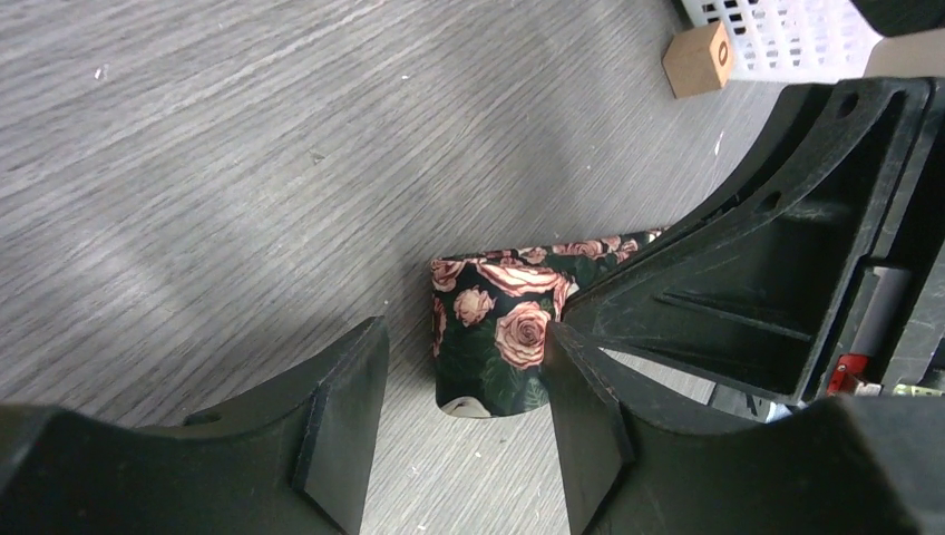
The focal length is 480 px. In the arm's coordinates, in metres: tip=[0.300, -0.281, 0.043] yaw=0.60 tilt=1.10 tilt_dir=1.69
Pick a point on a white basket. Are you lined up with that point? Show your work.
White basket: at (801, 39)
Where the gripper would land if lowered straight down: (459, 327)
Error right in the picture ≈ 0.227 m
Error up in the picture ≈ 0.156 m
Picture right, in the arm's axes = (cos(yaw), sin(yaw)) = (cos(0.60), sin(0.60)) = (0.825, 0.565)
Picture up, in the arm's axes = (-sin(yaw), cos(yaw)) = (-0.565, 0.825)
Move = error right * picture right + error up * picture up = 0.227 * (0.825, 0.565) + 0.156 * (-0.565, 0.825) = (0.099, 0.257) m
Target = tip + move = (0.300, -0.281) + (0.099, 0.257) = (0.399, -0.024) m
Length of the move = sqrt(0.099^2 + 0.257^2) = 0.275 m
Lined up (within 0.02 m)? 0.275 >= 0.02, so no
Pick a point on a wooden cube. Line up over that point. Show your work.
Wooden cube: at (700, 55)
Where the gripper would land if lowered straight down: (459, 327)
Error right in the picture ≈ 0.192 m
Error up in the picture ≈ 0.151 m
Picture right, in the arm's axes = (cos(yaw), sin(yaw)) = (cos(0.60), sin(0.60)) = (0.825, 0.565)
Picture up, in the arm's axes = (-sin(yaw), cos(yaw)) = (-0.565, 0.825)
Move = error right * picture right + error up * picture up = 0.192 * (0.825, 0.565) + 0.151 * (-0.565, 0.825) = (0.073, 0.233) m
Target = tip + move = (0.300, -0.281) + (0.073, 0.233) = (0.373, -0.048) m
Length of the move = sqrt(0.073^2 + 0.233^2) = 0.244 m
Lined up before moving (within 0.02 m)? 0.244 >= 0.02, so no
